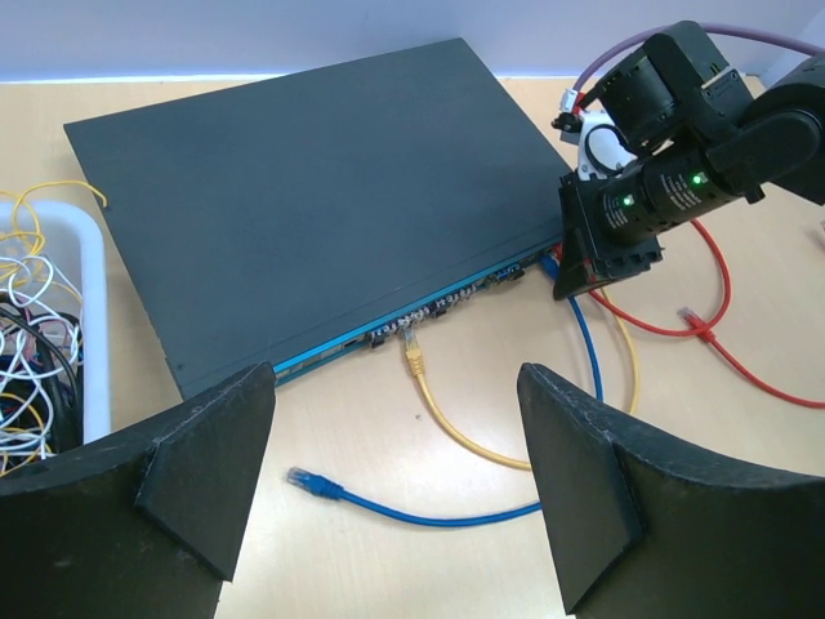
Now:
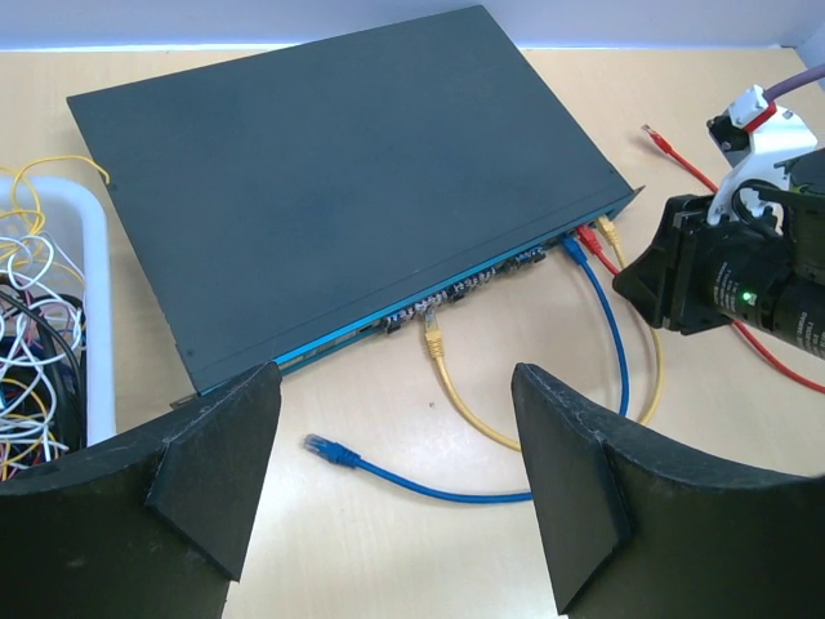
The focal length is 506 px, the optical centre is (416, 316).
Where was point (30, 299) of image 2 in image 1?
[29, 316]
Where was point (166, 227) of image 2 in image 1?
[160, 248]
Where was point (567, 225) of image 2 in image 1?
[545, 243]
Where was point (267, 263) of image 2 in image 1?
[256, 282]
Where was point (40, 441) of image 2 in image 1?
[37, 453]
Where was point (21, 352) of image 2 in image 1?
[20, 367]
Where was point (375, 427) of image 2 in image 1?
[361, 439]
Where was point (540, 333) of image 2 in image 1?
[520, 347]
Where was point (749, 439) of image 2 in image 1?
[722, 447]
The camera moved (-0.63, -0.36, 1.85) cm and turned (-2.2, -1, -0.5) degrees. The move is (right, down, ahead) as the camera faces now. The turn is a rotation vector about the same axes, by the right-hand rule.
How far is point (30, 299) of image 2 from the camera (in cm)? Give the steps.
Match in image 1: (29, 316)
Lens distortion: small
With the camera's turn undone = (29, 316) rotated by (2.2, 1, 0.5) degrees = (43, 293)
Disparity in x = 43 - 30 = 13 px
Pixels from centre = 43 - 416 = -373 px
Depth = (focal length * move right - pixels from centre * move ahead) / disparity = (506 * (-0.63) - (-373) * 1.85) / 13 = (-318.78 - (-690.05)) / 13 = 371.27 / 13 = 28.6 cm
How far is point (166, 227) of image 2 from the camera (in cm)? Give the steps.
Match in image 1: (160, 248)
Lens distortion: small
With the camera's turn undone = (160, 248) rotated by (2.2, 1, 0.5) degrees = (170, 227)
Disparity in x = 170 - 166 = 4 px, too small to triangulate
Estimated depth ~ 38.3 cm
